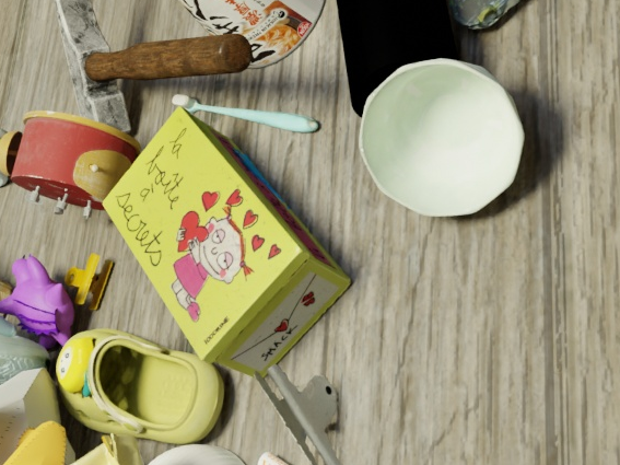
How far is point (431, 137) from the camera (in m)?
0.70
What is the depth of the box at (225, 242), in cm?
84.9
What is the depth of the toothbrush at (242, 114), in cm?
92.8
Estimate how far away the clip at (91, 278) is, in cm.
98.3
